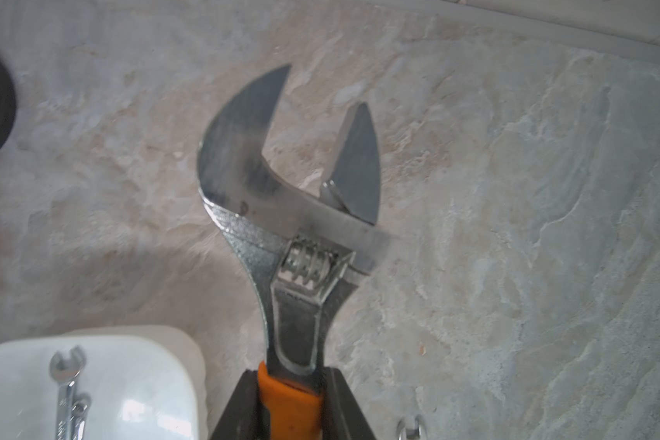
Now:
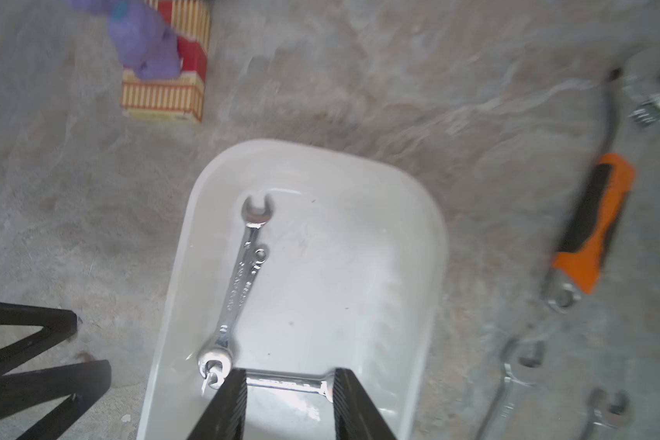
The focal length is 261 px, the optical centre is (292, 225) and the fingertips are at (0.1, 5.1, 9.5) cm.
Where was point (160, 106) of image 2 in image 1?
out of view
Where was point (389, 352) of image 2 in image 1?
out of view
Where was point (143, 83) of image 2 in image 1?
out of view
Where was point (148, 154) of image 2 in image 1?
out of view
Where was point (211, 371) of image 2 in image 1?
out of view
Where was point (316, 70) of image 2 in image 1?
[95, 213]
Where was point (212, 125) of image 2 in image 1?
[4, 291]
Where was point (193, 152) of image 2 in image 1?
out of view
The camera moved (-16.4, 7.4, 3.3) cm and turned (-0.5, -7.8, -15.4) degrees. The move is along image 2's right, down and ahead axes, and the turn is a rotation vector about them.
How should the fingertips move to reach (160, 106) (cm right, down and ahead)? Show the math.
In image 1: out of view, so can't triangulate
Depth ~ 22.7 cm
Right of the camera ~ -11.5 cm
Down from the camera ~ -9.7 cm
Offset = (right, down, depth) - fingertips = (-11.5, -9.7, 22.7) - (0.1, 5.1, 9.5) = (-11.6, -14.8, 13.2) cm
Between the fingers? no
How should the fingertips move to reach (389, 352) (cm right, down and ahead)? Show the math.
In image 1: out of view, so can't triangulate
Depth ~ 22.1 cm
Right of the camera ~ 8.2 cm
Down from the camera ~ 10.0 cm
Offset = (right, down, depth) - fingertips = (8.2, 10.0, 22.1) - (0.1, 5.1, 9.5) = (8.1, 4.9, 12.6) cm
Between the fingers? no
